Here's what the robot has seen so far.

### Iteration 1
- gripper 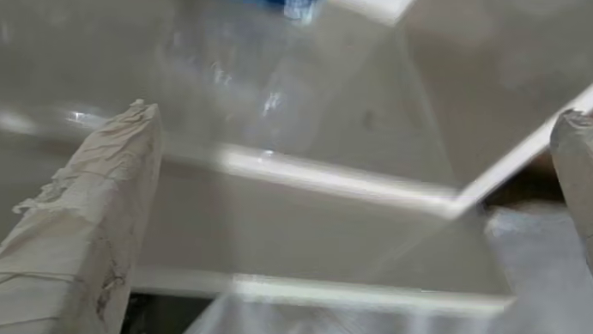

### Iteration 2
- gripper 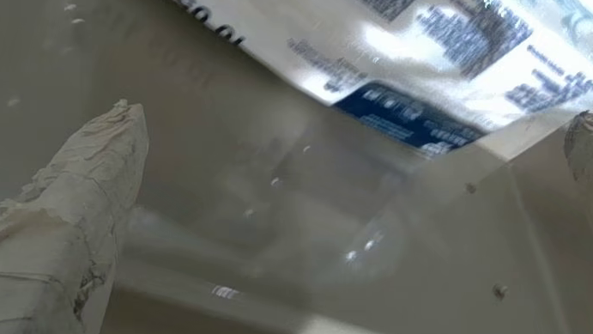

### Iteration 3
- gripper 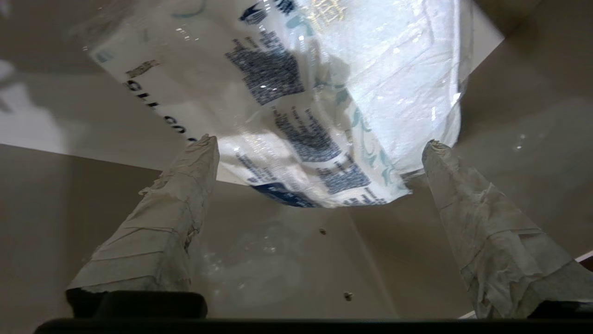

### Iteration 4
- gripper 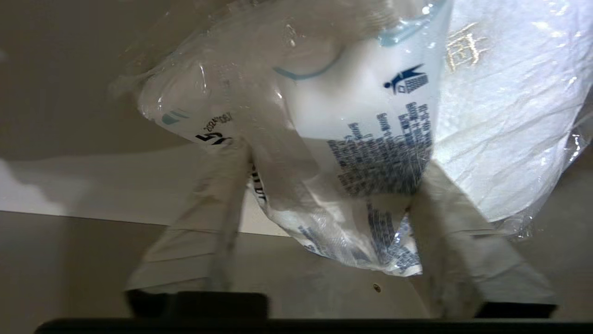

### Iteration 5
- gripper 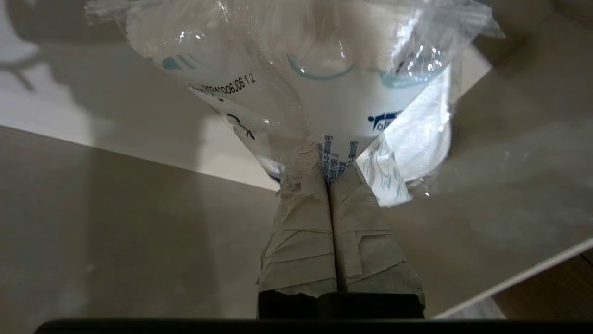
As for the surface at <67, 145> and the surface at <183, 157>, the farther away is the surface at <183, 157>.
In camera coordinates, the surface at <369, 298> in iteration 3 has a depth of 26.7cm.
